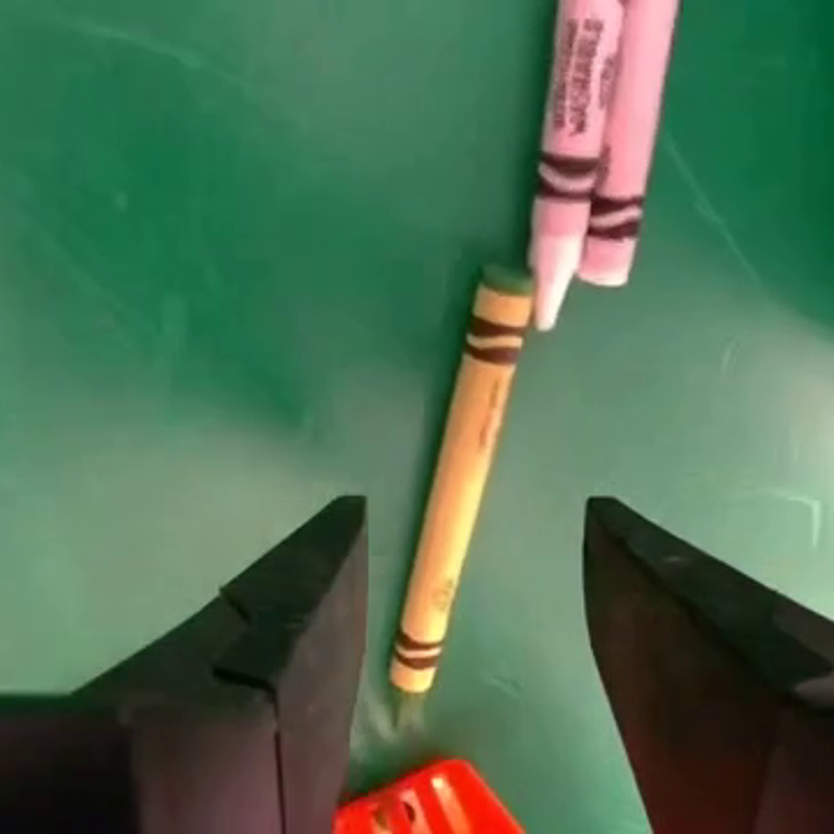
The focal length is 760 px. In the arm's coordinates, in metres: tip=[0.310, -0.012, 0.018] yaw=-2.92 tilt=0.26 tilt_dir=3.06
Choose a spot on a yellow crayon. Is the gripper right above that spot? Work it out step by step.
Yellow crayon: pixel (459, 473)
Where the gripper would land: (451, 478)
Error right in the picture ≈ 0.001 m
Error up in the picture ≈ 0.001 m
Picture right, in the arm's axes = (cos(yaw), sin(yaw)) = (cos(-2.92), sin(-2.92)) = (-0.976, -0.220)
Picture up, in the arm's axes = (-sin(yaw), cos(yaw)) = (0.220, -0.976)
Move = error right × picture right + error up × picture up = 0.001 × (-0.976, -0.220) + 0.001 × (0.220, -0.976) = (-0.001, -0.001) m
Goal = tip + move = (0.310, -0.012) + (-0.001, -0.001) = (0.309, -0.013) m
Length of the move = √((-0.001)² + (-0.001)²) = 0.001 m
Lined up (within 0.02 m)? 0.001 < 0.02, so yes
